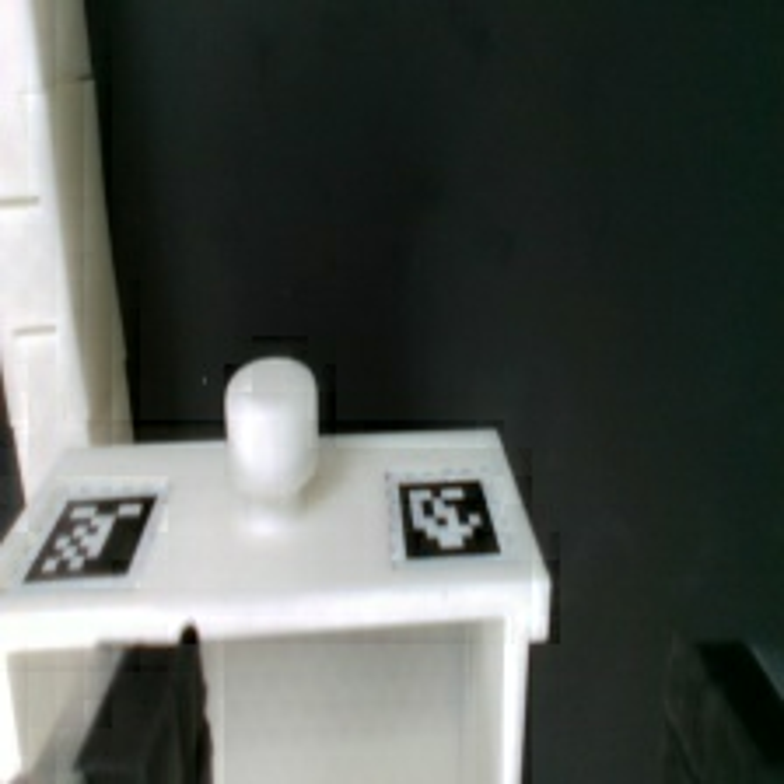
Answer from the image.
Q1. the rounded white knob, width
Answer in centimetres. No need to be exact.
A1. ~2 cm.

